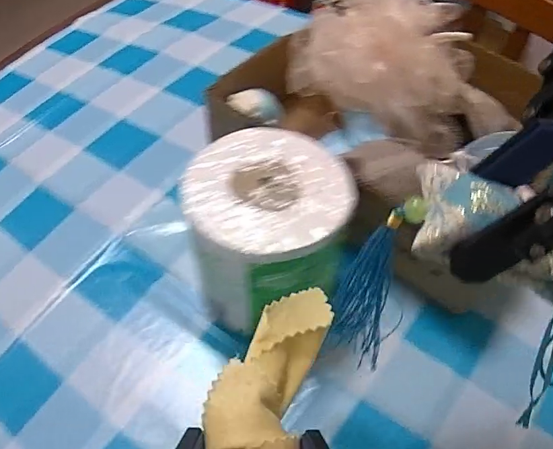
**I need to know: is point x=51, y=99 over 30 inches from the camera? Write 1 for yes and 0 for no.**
0

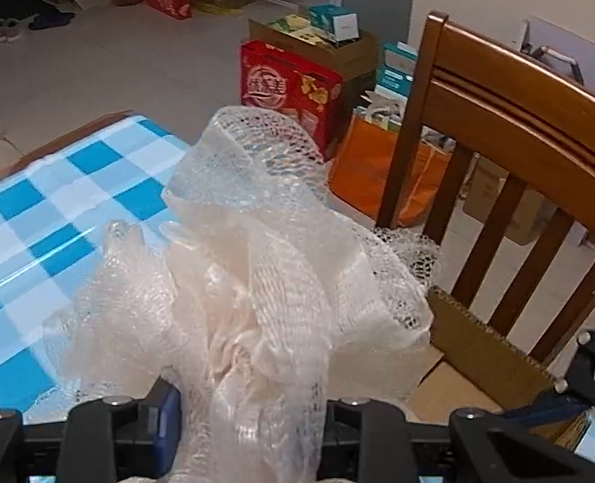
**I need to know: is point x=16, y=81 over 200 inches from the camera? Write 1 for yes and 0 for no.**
0

